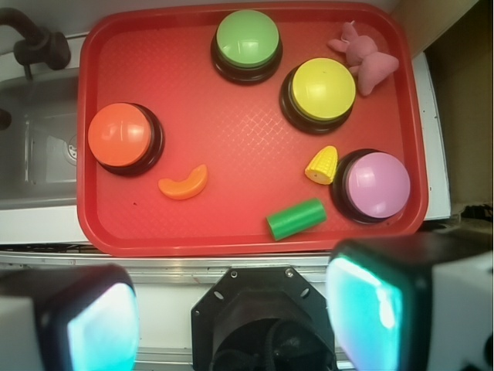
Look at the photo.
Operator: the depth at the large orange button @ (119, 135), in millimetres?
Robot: 269 millimetres.
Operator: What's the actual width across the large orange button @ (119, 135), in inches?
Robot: 2.7 inches.
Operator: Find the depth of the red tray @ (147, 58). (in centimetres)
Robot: 30.7 centimetres.
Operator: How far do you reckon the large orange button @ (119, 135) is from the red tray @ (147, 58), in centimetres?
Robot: 11.2 centimetres.
